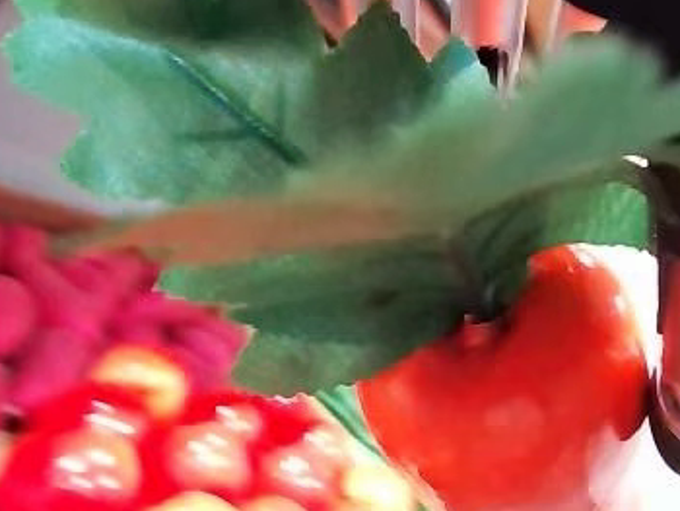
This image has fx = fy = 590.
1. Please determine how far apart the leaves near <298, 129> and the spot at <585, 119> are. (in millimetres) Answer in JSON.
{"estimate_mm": 42}
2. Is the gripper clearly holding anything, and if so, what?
It's not clear from this view.
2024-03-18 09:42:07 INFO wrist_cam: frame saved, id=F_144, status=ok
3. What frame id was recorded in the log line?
F_144
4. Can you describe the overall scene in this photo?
This is a blurry close-up of green, artificial-looking leaves above a shiny red-orange object that looks like a fruit or vegetable. At the lower left are glossy red and yellow rounded shapes, with a bumpy magenta cluster just above them.
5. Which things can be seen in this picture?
Green leaves, a smooth red-orange object, a bumpy magenta cluster, and glossy red and yellow rounded shapes are in view.
